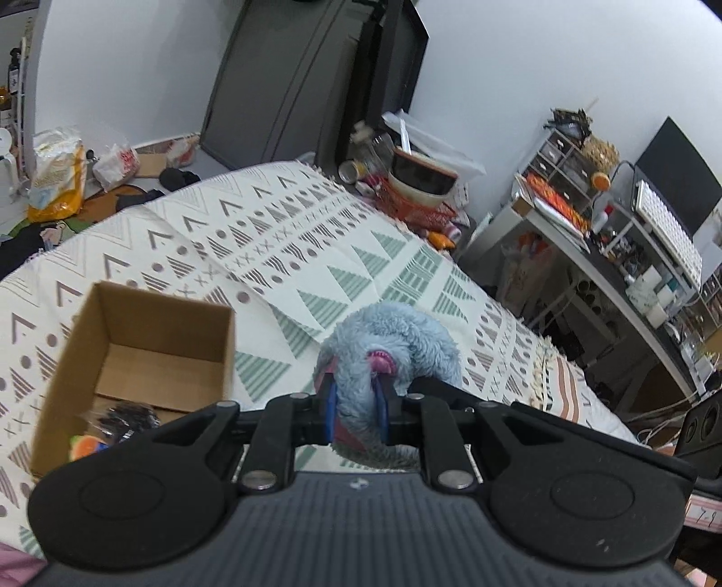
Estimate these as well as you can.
Which has the lower depth value, the spot at <281, 416> or the spot at <263, 75>? Answer: spot at <281, 416>
Guess how far the spot at <212, 172> is from the lens. Use meters. Answer: 1.397
How far does the spot at <109, 328> sit from the spot at <441, 127>? Use meters. Answer: 1.096
Estimate the distance from the camera to the spot at <109, 328>. Use meters. Answer: 0.296
So how far away from us is the spot at <441, 127> in this picture? Use meters. Answer: 1.009
Estimate the camera's range to the spot at <569, 71>. Use meters. Answer: 0.700
Any idea how far the spot at <569, 71> is from the spot at <212, 172>? Use meters. Answer: 1.515
Where along the depth axis is the spot at <162, 171>, counting from the camera? Use meters. Answer: 1.199
